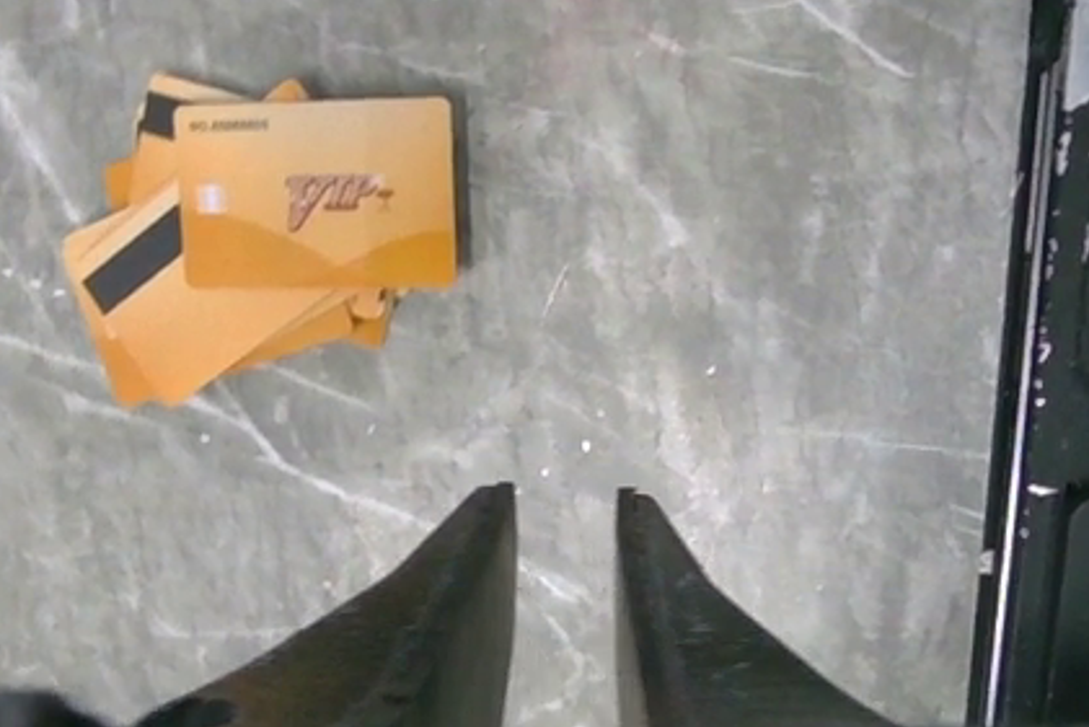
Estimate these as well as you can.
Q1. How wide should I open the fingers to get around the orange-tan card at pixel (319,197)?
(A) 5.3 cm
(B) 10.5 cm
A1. A

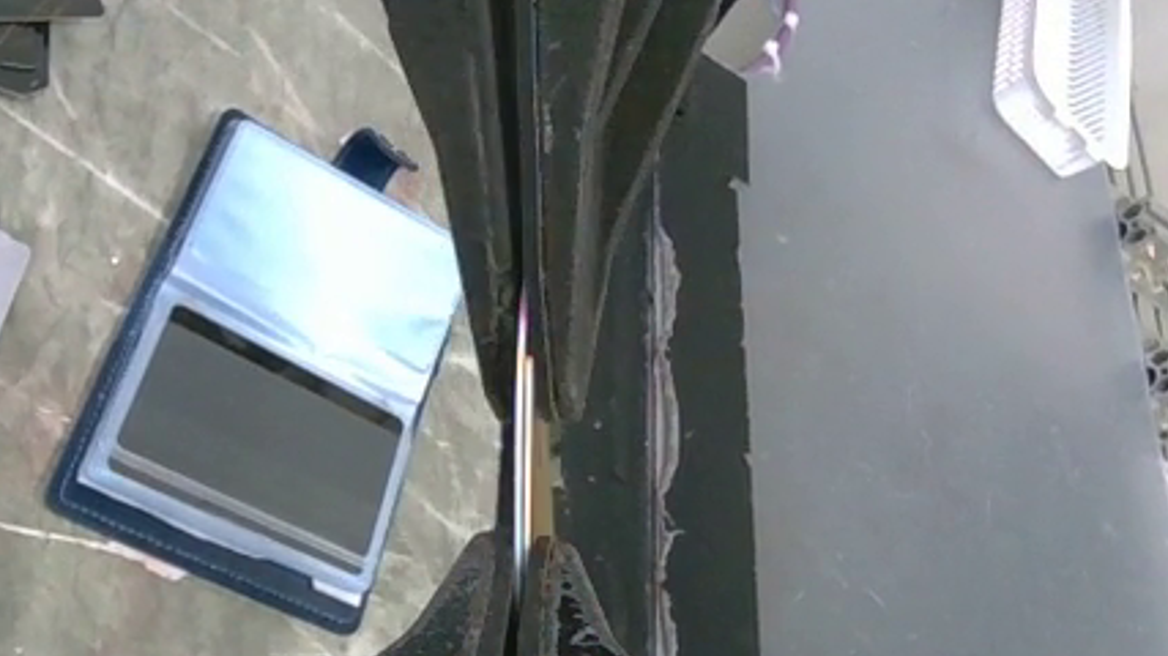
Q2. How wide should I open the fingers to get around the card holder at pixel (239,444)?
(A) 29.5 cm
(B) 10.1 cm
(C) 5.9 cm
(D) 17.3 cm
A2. B

